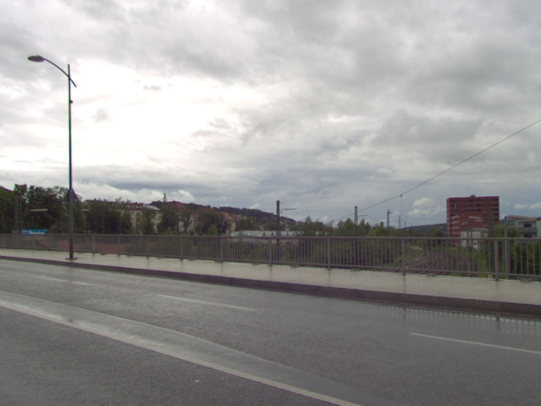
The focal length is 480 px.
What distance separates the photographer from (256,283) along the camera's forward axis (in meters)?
12.7

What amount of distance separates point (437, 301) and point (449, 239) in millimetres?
3343

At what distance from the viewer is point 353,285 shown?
11.6m

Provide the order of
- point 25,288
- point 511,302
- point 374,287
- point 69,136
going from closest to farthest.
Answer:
1. point 511,302
2. point 374,287
3. point 25,288
4. point 69,136

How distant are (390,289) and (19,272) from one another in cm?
1359

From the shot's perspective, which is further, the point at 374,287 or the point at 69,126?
the point at 69,126

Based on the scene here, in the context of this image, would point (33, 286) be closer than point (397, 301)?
No

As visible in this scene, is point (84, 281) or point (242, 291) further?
point (84, 281)

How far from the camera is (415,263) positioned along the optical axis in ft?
42.6

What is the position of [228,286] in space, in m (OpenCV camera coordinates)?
(-1.16, 2.27, 13.09)

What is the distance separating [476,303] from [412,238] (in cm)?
414

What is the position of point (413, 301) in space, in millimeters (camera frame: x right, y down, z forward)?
(2942, 1984, 9786)

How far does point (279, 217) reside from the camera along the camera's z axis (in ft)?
249

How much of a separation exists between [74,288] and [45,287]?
79cm

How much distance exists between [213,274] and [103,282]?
318 centimetres

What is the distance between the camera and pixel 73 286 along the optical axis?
12.4 metres

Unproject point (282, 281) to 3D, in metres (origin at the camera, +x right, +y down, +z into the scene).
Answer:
(0.32, 2.00, 12.31)

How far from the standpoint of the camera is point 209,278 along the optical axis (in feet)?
45.7

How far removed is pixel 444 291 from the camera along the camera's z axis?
10142mm

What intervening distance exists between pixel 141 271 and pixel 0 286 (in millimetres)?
4627

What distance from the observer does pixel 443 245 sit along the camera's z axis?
1250cm

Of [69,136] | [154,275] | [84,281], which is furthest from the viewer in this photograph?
[69,136]

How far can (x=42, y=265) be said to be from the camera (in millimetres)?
21111
